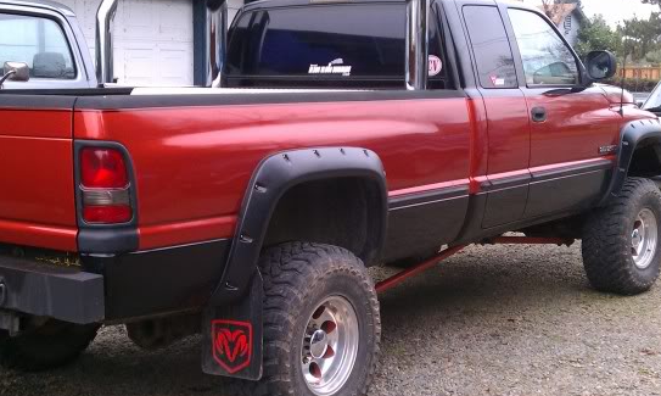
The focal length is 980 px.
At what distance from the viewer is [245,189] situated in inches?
148

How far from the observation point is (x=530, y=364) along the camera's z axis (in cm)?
537

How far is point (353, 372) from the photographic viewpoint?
4329 millimetres

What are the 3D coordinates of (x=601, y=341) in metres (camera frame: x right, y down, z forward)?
(1.62, 0.86, 5.83)

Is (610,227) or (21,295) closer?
(21,295)

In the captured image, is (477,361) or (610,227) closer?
(477,361)

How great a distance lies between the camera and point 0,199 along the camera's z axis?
3.52m

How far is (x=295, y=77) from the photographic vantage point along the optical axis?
5934 millimetres

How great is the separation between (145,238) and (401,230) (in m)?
1.68

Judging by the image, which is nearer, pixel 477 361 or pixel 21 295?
pixel 21 295

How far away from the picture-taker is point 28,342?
15.9 feet

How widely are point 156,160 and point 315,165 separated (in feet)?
2.58

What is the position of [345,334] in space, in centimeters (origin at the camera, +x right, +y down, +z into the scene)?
(7, 61, 437)

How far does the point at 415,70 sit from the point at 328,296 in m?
1.53

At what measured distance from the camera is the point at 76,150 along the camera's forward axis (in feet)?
10.9

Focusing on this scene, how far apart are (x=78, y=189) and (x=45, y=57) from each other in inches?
137

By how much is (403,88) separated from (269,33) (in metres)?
1.12

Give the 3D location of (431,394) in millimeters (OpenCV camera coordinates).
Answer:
(505, 979, 4866)

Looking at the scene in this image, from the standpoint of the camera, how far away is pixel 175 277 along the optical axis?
3592 mm

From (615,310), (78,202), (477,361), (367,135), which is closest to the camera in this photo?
(78,202)

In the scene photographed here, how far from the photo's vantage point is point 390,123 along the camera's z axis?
14.9 feet

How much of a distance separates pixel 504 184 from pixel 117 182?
268 cm

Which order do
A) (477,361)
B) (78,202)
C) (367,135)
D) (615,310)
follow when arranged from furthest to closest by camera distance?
(615,310) > (477,361) > (367,135) > (78,202)
